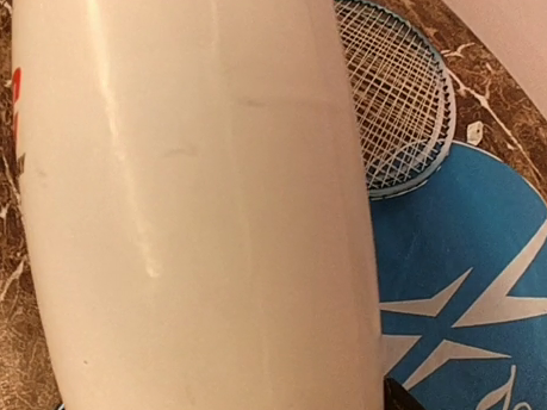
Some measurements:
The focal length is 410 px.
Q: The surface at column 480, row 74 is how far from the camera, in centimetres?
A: 40 centimetres or so.
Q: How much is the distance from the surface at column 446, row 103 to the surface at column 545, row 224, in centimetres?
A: About 14 centimetres, straight-line.
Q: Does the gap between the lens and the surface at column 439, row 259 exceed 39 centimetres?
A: no
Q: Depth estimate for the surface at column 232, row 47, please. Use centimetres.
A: The camera is 5 centimetres from the surface at column 232, row 47.
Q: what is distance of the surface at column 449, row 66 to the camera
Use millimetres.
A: Somewhere near 396 millimetres.
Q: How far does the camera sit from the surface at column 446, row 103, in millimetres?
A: It's roughly 330 millimetres from the lens.
